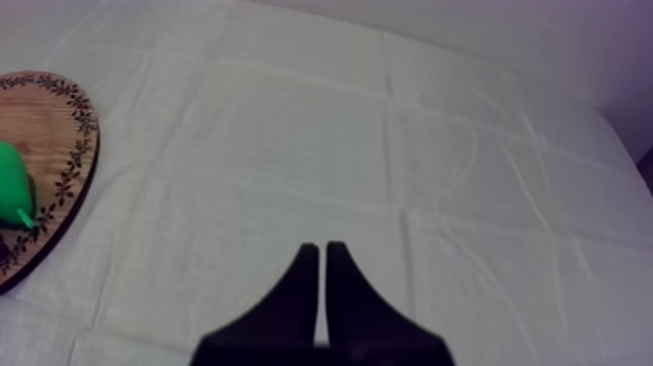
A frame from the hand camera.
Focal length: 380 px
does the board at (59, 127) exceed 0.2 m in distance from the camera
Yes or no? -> Yes
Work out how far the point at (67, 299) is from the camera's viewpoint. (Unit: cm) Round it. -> 22 cm
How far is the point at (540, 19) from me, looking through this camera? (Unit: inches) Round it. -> 22 in
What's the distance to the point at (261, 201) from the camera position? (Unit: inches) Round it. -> 13 in
